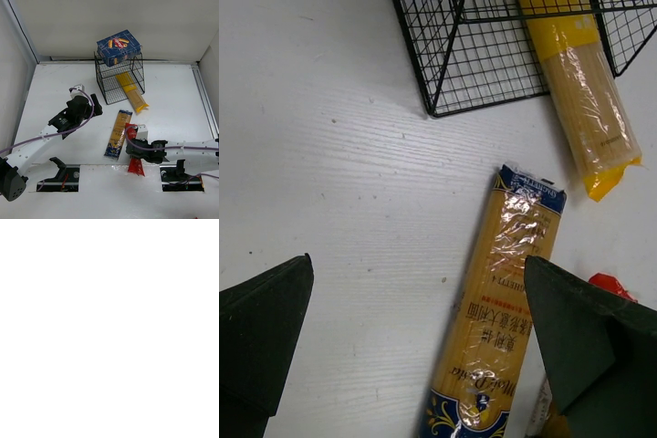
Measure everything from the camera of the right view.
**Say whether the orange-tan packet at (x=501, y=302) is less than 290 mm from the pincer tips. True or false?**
True.

